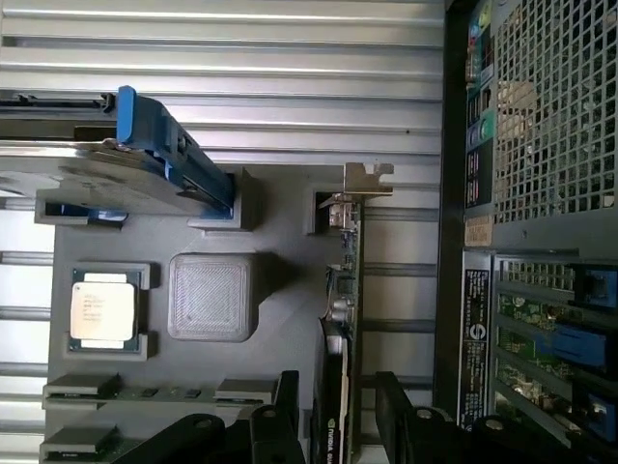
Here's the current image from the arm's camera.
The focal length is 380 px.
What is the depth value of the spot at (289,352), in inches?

Its depth is about 10.3 inches.

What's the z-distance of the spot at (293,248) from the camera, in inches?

Estimated at 10.4 inches.

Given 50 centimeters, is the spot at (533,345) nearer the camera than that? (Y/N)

Y

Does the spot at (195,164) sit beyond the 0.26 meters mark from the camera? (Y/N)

N

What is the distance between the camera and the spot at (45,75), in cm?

Looks like 27.9 centimeters.

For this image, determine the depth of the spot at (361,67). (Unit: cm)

Roughly 27.6 centimeters from the viewpoint.

